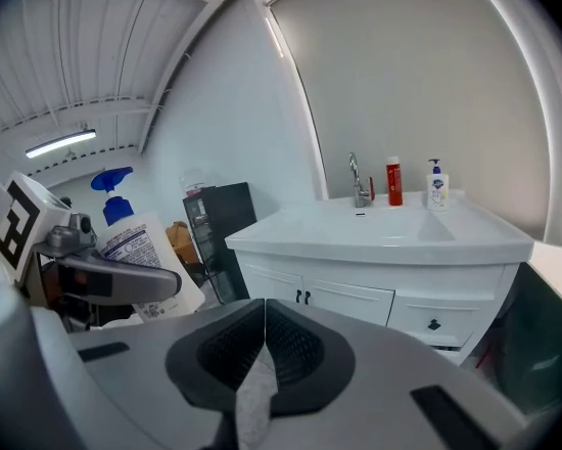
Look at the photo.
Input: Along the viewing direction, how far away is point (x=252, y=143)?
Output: 100.9 centimeters.
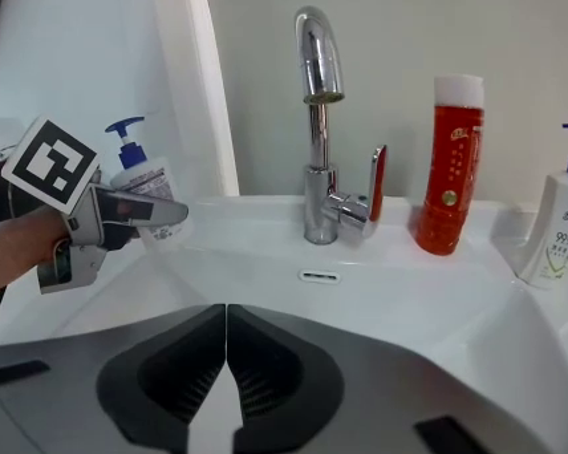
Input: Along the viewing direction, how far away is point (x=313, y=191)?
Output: 25.8 centimeters.
